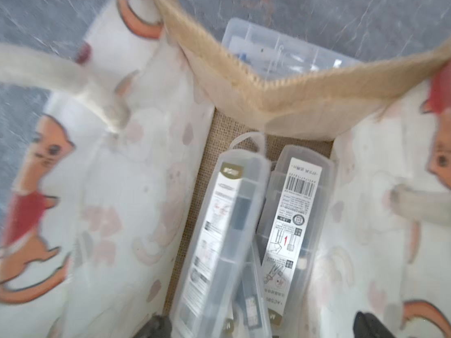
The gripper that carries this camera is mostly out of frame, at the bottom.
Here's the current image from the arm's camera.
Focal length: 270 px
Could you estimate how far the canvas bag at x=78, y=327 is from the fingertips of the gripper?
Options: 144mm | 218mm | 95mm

95mm

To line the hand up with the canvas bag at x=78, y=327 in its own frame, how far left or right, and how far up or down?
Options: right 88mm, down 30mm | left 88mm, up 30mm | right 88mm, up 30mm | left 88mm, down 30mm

left 88mm, down 30mm

